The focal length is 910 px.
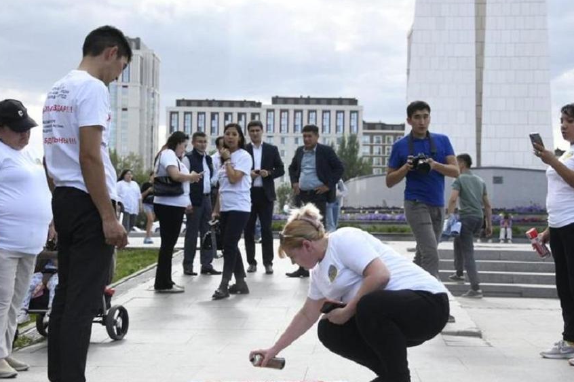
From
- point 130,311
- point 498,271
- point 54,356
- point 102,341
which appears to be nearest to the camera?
point 54,356

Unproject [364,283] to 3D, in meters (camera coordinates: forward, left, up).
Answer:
(4.77, -0.41, -0.49)

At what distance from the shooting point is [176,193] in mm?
10685

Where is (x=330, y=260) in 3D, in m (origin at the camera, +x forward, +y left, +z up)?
(4.79, -0.23, -0.37)

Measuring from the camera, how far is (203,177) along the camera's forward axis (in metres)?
12.1

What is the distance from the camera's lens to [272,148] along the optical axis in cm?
1205

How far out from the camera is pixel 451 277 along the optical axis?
1341 centimetres

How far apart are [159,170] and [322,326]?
6.09 metres

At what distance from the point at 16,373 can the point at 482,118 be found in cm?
3803

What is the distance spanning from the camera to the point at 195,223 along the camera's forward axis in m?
12.0

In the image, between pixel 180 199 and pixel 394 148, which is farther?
pixel 180 199

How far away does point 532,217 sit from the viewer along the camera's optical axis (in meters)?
34.3

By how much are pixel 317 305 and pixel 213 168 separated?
26.6ft

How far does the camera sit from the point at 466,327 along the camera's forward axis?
25.8 feet

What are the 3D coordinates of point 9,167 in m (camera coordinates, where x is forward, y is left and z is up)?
(5.97, 1.82, 0.15)

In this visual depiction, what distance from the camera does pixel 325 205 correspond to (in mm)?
12471

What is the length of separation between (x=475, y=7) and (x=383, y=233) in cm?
1856

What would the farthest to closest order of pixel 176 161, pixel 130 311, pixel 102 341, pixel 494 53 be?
pixel 494 53
pixel 176 161
pixel 130 311
pixel 102 341

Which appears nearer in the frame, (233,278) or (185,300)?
(185,300)

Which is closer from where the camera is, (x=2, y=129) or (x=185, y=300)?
(x=2, y=129)

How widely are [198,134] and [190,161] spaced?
87cm

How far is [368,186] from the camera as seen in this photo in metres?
49.6

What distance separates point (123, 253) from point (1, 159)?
1097 centimetres
